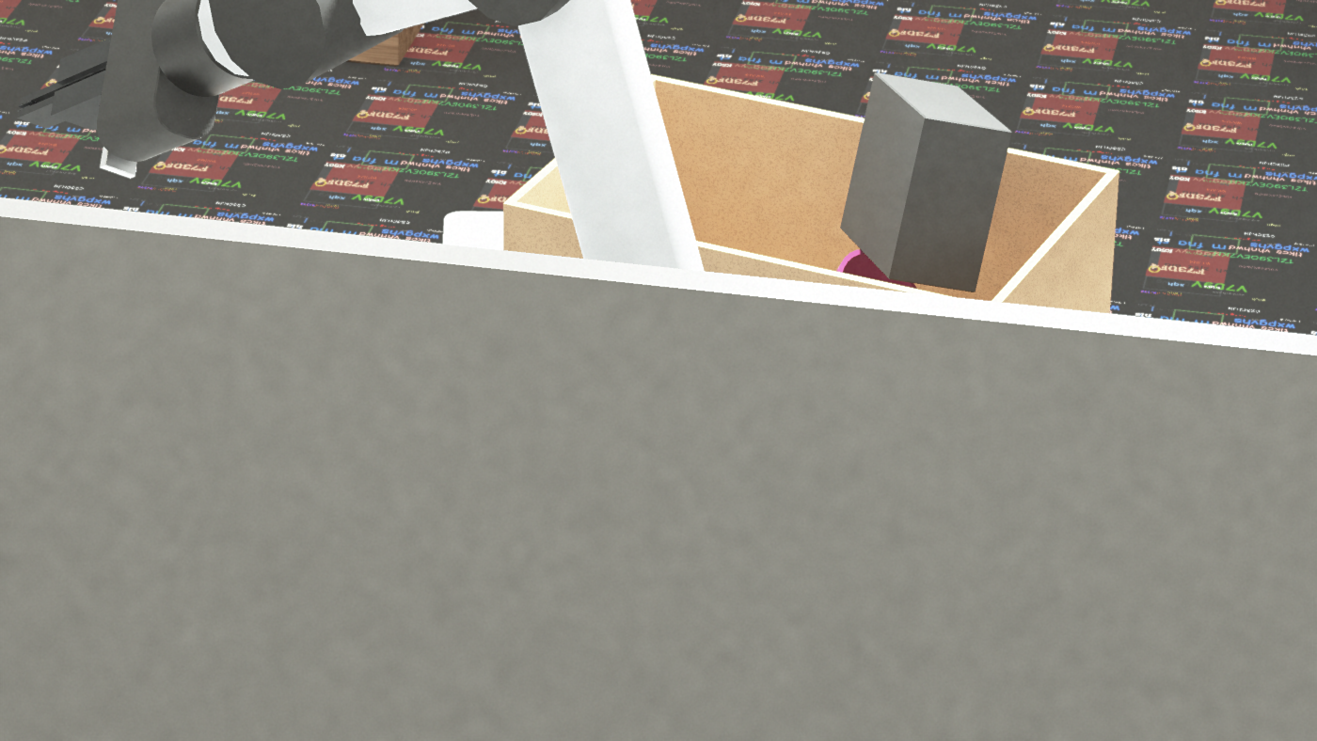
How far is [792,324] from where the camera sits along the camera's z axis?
2278 mm

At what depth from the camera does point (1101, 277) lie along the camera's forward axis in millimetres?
2819

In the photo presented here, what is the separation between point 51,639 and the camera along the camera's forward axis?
244.5cm

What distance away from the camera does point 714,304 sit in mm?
2281

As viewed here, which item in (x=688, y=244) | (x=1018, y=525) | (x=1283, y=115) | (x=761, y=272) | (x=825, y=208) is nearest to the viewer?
(x=1018, y=525)

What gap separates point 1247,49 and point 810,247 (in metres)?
2.264

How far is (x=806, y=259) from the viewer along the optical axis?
2918mm

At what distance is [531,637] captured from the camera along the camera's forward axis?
2.387 m

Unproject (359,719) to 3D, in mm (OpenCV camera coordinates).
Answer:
(-150, 176, 2430)

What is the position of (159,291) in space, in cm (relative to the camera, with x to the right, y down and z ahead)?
(-24.2, -3.8, 233.9)

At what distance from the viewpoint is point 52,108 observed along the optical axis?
2.709 metres

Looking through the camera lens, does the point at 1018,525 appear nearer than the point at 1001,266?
Yes

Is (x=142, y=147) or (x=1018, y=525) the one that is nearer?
(x=1018, y=525)

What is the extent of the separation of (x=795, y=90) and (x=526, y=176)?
0.347 m

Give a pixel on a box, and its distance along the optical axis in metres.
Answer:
(925, 182), 2.704 metres

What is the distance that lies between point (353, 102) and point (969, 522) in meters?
2.696

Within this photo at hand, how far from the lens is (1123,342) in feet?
7.375

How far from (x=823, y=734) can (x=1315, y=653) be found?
0.248m
